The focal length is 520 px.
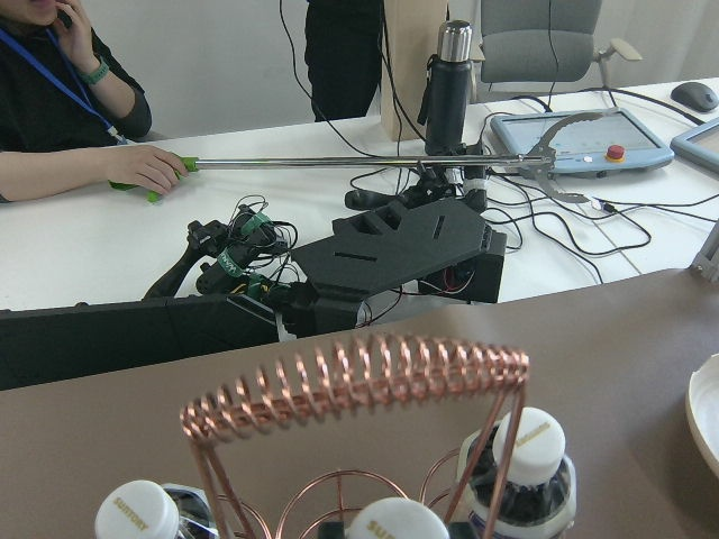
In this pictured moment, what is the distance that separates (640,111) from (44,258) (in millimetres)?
1230

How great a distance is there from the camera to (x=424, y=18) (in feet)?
3.11

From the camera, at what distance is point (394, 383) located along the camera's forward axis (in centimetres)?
14.8

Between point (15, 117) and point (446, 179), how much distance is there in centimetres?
85.7

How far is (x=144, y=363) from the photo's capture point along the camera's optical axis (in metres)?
0.58

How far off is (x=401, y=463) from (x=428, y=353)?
33.3 cm

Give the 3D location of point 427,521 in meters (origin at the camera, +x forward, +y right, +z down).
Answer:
(0.160, 0.021, 0.077)

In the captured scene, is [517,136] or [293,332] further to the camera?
[517,136]

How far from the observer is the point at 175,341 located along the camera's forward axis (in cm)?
56.6

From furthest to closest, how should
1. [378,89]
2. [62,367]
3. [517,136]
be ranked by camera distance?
[378,89] → [517,136] → [62,367]

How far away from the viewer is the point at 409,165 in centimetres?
85.9

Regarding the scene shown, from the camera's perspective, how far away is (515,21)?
1.89m

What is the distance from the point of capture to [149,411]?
0.49 meters

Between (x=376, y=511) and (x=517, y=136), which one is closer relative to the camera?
(x=376, y=511)

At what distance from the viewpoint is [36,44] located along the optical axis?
3.426ft

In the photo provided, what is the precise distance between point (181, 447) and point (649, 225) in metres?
0.80

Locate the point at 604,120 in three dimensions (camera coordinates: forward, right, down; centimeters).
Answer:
(108.1, 50.7, -31.5)

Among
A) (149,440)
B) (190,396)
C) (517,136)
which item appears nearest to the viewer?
(149,440)

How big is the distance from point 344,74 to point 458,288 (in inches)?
34.47

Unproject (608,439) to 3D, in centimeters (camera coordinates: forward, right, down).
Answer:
(47.1, 22.4, 15.1)

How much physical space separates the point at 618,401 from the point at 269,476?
1.094 feet

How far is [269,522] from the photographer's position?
42.0 cm

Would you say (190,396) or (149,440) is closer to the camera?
(149,440)
